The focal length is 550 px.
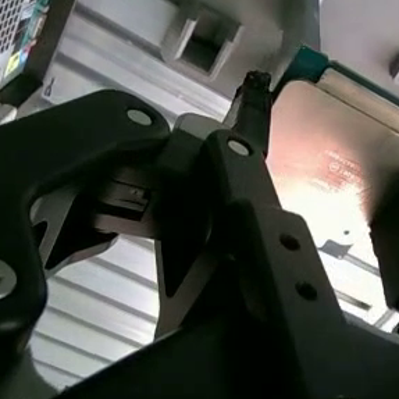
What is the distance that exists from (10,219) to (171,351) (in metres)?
0.027

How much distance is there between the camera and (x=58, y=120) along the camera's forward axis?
9.9 centimetres

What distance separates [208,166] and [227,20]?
0.917 ft

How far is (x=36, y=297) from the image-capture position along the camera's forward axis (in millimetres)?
69

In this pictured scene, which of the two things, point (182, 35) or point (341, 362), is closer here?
point (341, 362)

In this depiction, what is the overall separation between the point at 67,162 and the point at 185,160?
2.5 cm

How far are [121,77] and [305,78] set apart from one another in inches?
11.44

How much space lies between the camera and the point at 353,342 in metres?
0.072

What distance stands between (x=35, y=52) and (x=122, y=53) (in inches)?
2.21

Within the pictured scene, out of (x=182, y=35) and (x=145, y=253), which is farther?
(x=145, y=253)

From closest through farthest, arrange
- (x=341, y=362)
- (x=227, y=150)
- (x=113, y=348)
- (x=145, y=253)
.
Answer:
(x=341, y=362) < (x=227, y=150) < (x=145, y=253) < (x=113, y=348)

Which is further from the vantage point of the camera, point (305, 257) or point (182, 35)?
point (182, 35)

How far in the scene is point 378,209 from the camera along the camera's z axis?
14.9 cm

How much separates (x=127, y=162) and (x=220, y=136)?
0.019 meters

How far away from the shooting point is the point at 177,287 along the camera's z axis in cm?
10.5

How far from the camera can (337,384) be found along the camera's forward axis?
64mm

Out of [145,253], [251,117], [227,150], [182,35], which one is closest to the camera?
[227,150]

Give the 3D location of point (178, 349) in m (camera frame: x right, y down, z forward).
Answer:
(-0.002, 0.019, 0.072)

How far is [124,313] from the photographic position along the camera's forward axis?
538 millimetres

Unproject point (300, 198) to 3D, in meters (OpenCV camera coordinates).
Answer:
(0.028, 0.000, 0.150)

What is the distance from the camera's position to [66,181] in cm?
9.0

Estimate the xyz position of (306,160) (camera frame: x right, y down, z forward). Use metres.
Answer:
(0.028, -0.010, 0.144)

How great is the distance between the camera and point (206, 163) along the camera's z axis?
10.6 centimetres
